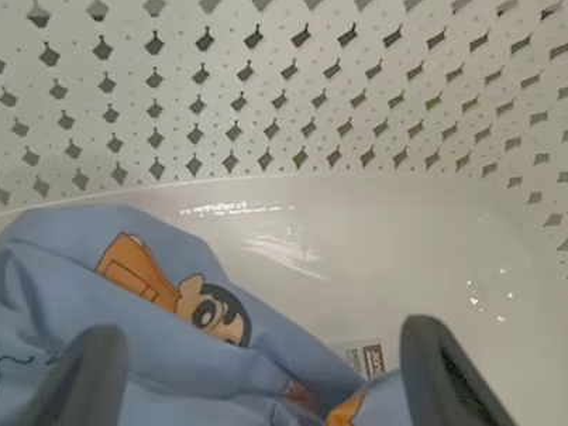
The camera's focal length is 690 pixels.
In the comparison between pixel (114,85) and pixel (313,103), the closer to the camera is pixel (114,85).
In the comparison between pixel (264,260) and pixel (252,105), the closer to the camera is pixel (252,105).
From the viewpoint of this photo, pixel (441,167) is 0.249 metres away.
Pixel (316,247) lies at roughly 0.244 metres from the camera.
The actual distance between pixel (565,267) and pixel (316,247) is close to 0.087 metres.
